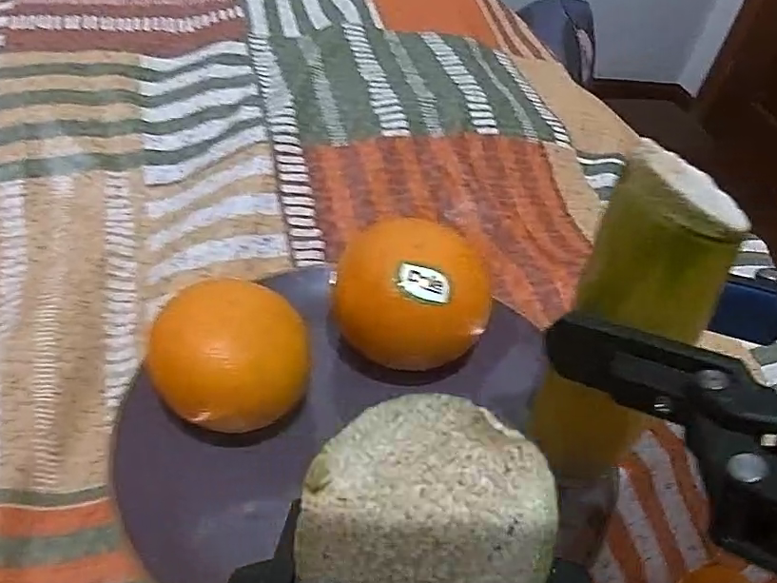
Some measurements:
Would the small orange near x=413, y=286 make it through a 26 millimeters-wide passage?

no

What is the distance between the camera and the dark round plate? [millimeters] Roughly is fine.

198 millimeters

Estimate how far the dark round plate near x=202, y=501 lies from the small orange near x=413, y=286 in the physical scene. [millimeters] Roughly is fine.

112 millimeters

